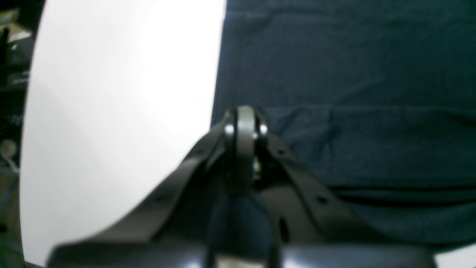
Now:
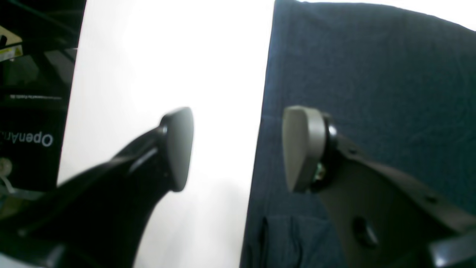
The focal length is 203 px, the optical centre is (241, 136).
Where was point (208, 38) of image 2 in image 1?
out of view
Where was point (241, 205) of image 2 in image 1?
[206, 103]
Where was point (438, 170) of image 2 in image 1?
[420, 50]
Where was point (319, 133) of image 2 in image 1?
moved
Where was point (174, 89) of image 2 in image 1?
out of view
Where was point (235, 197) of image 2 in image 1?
[200, 95]
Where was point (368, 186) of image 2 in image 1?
on the gripper
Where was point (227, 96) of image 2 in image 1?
out of view
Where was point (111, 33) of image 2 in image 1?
out of view
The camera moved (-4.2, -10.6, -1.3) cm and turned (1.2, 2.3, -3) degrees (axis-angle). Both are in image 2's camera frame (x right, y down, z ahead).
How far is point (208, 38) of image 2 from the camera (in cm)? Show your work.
Match in image 1: out of view, so can't triangulate
Estimated depth ~ 24.4 cm
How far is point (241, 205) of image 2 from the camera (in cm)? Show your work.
Match in image 1: (206, 103)
Lens distortion: small
Corrected for the turn = (206, 103) rotated by (-1.2, -2.3, 3) degrees = (199, 105)
Parallax in y = 105 - 205 = -100 px
Pixels from centre = 105 - 136 = -31 px
Depth = (focal length * move down - pixels from centre * move ahead) / parallax = (203 * (-10.6) - (-31) * (-1.3)) / (-100) = (-2151.8 - 40.3) / (-100) = -2192.1 / (-100) = 21.9 cm
